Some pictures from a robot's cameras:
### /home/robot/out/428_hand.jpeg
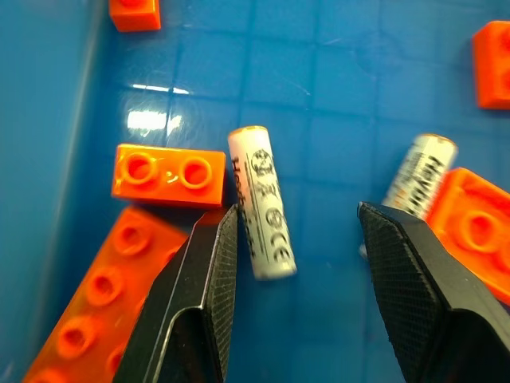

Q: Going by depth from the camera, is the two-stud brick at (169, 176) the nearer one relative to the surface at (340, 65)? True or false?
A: True
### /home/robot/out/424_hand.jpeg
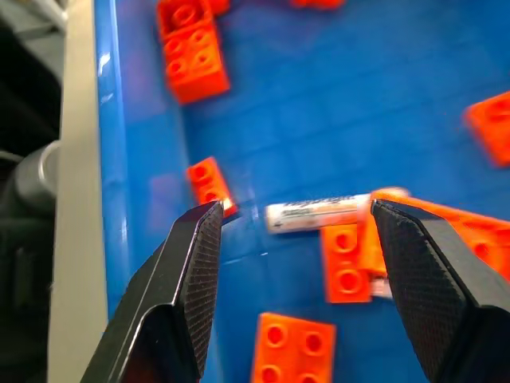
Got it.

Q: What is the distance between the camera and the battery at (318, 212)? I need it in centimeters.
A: 14.7 cm
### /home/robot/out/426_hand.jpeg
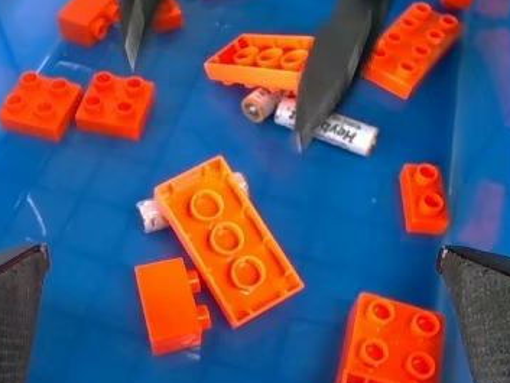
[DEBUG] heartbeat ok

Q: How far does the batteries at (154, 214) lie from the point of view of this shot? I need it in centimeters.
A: 22.2 cm
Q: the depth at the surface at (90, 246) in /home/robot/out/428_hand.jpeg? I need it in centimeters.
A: 10.5 cm
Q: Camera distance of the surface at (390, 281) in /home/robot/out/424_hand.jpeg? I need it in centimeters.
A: 9.1 cm
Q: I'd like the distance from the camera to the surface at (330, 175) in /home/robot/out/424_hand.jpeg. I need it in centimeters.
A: 16.0 cm
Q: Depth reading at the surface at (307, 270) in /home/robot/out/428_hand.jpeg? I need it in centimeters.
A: 11.2 cm
